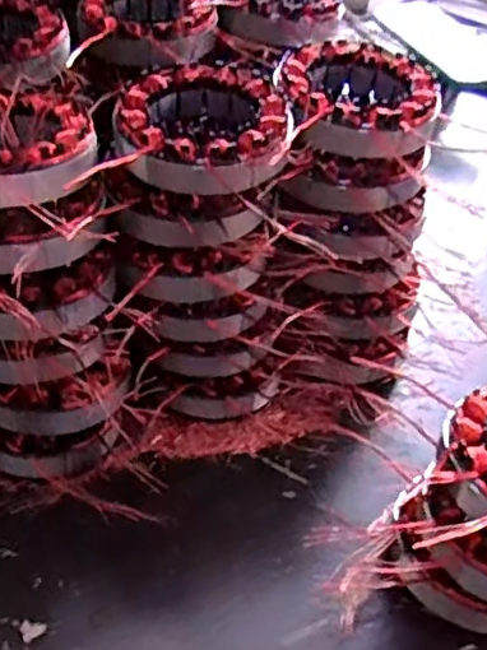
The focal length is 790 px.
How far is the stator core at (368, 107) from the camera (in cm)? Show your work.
Edge pixels: (274, 83), (439, 83)
Actual span ≈ 8.9 cm
Apparent span = 439 − 274 = 165 px
Depth = focal length × actual span ÷ apparent span = 790 × 8.9 ÷ 165 = 42.6 cm
